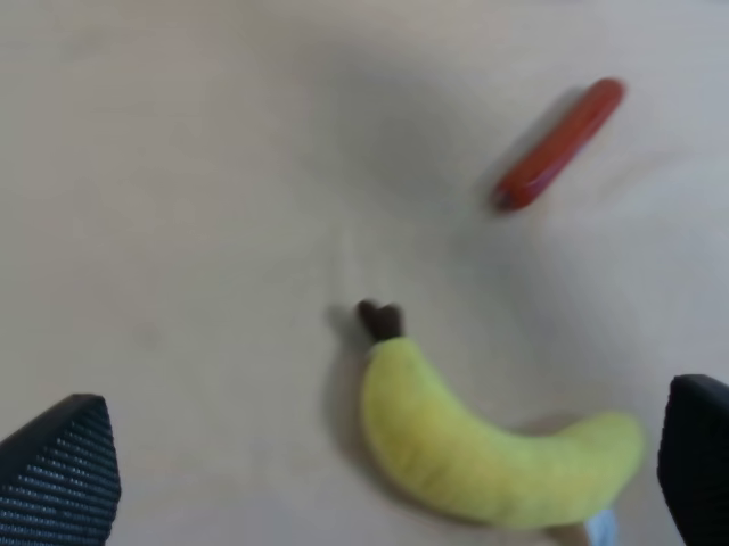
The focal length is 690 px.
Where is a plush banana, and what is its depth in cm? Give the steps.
Position in the image: (474, 471)
Edges: (363, 384), (613, 500)
Span in pixels = √((613 - 363)² + (500 - 384)²) = 276 px
Physical span ≈ 14.8 cm
Distance from the camera = focal length × physical span / span in pixels = 690 × 14.8 / 276 = 37.0 cm
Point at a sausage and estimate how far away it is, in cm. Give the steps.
Position in the image: (530, 176)
Edges: (548, 134), (572, 158)
Span in pixels = √((572 - 548)² + (158 - 134)²) = 34 px
Physical span ≈ 2.5 cm
Distance from the camera = focal length × physical span / span in pixels = 690 × 2.5 / 34 = 50.7 cm
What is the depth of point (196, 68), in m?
0.449
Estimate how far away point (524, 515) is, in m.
0.349
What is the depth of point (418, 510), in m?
0.368
